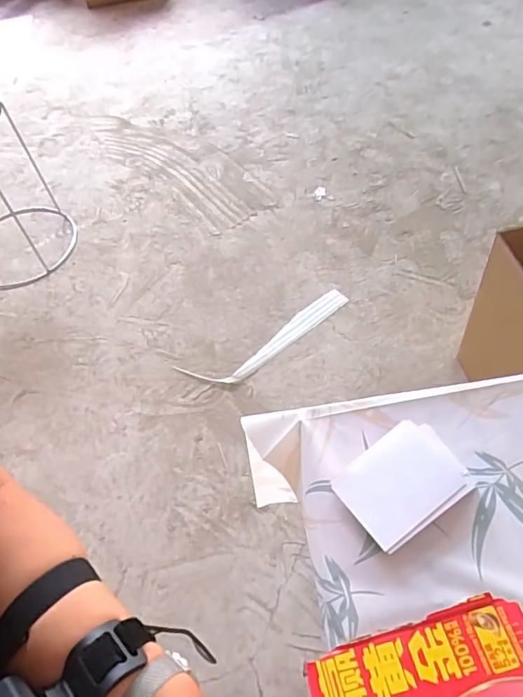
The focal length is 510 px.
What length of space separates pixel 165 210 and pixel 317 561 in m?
1.359

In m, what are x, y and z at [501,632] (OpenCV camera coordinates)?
(0.214, 0.253, 0.457)

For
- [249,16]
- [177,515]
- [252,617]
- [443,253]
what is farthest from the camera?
[249,16]

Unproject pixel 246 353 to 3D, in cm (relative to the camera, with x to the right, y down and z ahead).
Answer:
(-3.8, 1.2, 129.3)

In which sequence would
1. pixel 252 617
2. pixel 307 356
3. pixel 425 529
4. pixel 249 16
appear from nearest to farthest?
pixel 425 529 < pixel 252 617 < pixel 307 356 < pixel 249 16

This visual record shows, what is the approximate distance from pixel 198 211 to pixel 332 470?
1229 millimetres

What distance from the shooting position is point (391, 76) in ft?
6.666

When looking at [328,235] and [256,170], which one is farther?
[256,170]

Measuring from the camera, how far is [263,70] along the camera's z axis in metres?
2.166

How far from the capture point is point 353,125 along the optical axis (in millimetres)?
1797

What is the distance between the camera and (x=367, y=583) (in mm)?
489

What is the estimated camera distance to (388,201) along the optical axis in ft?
5.200

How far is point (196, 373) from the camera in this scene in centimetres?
128.1

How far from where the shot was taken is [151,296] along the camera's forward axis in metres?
1.432

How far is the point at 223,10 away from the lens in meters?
2.293

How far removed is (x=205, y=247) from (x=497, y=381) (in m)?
1.061

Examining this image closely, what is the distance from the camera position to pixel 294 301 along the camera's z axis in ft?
4.560

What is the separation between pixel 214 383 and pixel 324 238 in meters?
0.578

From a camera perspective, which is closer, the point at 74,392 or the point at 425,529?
the point at 425,529

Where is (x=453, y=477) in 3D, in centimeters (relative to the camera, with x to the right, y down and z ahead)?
(19.4, 13.0, 51.6)

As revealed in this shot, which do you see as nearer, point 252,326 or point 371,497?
point 371,497

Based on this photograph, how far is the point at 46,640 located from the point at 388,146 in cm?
176.6

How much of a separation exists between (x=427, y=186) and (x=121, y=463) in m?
1.253
